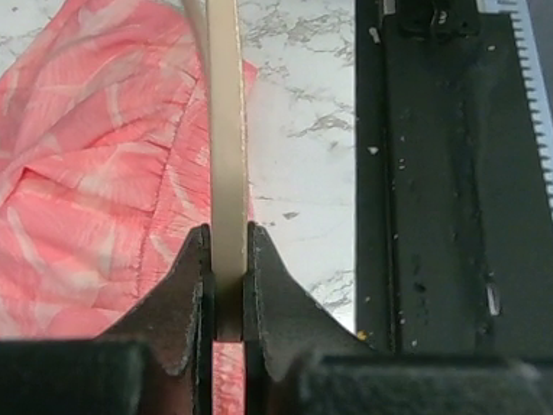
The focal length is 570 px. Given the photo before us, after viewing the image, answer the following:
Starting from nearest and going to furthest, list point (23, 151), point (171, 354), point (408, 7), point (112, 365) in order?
1. point (112, 365)
2. point (171, 354)
3. point (23, 151)
4. point (408, 7)

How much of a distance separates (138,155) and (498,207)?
0.26m

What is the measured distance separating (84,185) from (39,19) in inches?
8.67

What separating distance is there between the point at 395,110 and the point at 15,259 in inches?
11.87

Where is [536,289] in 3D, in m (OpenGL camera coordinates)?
(0.173, -0.055, -0.394)

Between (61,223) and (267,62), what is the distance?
225mm

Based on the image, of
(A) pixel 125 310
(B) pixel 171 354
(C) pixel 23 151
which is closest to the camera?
(B) pixel 171 354

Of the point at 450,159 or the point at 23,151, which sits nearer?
the point at 23,151

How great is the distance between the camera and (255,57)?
1.566ft

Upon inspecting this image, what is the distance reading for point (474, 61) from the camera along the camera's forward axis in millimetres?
478

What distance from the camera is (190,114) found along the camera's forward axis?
1.344ft

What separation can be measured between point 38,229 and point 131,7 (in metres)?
0.19

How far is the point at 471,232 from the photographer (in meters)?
0.41

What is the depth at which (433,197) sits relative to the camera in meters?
0.42

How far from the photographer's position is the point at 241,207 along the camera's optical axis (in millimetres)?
102

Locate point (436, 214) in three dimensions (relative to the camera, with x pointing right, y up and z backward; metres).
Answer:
(0.114, -0.005, -0.418)

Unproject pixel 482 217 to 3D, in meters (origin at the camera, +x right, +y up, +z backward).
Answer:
(0.147, -0.007, -0.416)

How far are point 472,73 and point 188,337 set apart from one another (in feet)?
1.47

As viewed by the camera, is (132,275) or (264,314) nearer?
(264,314)

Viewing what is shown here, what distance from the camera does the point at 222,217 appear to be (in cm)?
10.2

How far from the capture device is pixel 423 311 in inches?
15.26

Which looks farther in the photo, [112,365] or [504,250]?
[504,250]

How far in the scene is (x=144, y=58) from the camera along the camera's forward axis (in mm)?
415
